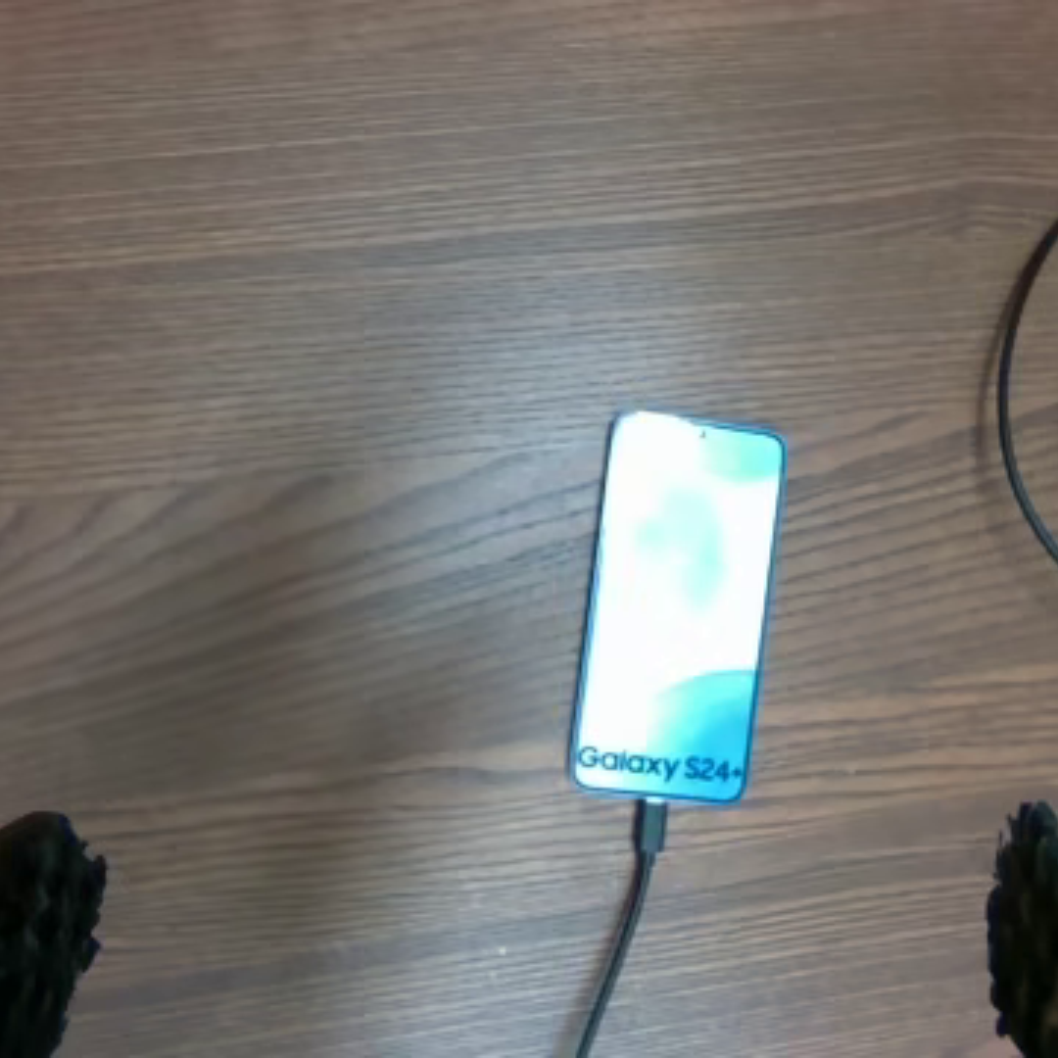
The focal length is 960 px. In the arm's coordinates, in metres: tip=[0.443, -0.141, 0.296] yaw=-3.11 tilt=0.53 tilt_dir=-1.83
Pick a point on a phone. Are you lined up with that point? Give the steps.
Phone: pixel (692, 471)
Spot straight below the gripper: (427, 646)
Gap right in the image ≈ 0.108 m
Gap up in the image ≈ 0.074 m
Image right, in the arm's axes = (cos(yaw), sin(yaw)) = (cos(-3.11), sin(-3.11)) = (-1.000, -0.032)
Image up, in the arm's axes = (-sin(yaw), cos(yaw)) = (0.032, -1.000)
Move = gap right · image right + gap up · image up = 0.108 · (-1.000, -0.032) + 0.074 · (0.032, -1.000) = (-0.106, -0.077) m
New position = tip + move = (0.443, -0.141) + (-0.106, -0.077) = (0.337, -0.218) m
Length of the move = √((-0.106)² + (-0.077)²) = 0.131 m
Lined up (within 0.02 m)? 0.131 ≥ 0.02, so no
